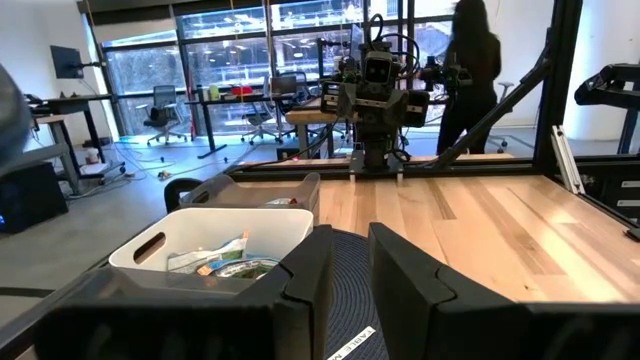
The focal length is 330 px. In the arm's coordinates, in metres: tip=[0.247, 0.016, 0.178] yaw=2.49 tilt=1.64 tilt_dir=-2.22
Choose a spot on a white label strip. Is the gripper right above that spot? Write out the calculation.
White label strip: pixel (361, 338)
Where the gripper would land: below the picture
Error right in the picture ~ 0.016 m
Error up in the picture ~ 0.158 m
Picture right, in the arm's axes = (cos(yaw), sin(yaw)) = (cos(2.49), sin(2.49)) = (-0.795, 0.606)
Picture up, in the arm's axes = (-sin(yaw), cos(yaw)) = (-0.606, -0.795)
Move = error right * picture right + error up * picture up = 0.016 * (-0.795, 0.606) + 0.158 * (-0.606, -0.795) = (-0.108, -0.116) m
Target = tip + move = (0.247, 0.016) + (-0.108, -0.116) = (0.139, -0.100) m
Length of the move = sqrt((-0.108)**2 + (-0.116)**2) = 0.158 m
Lined up (within 0.02 m)? 0.158 >= 0.02, so no
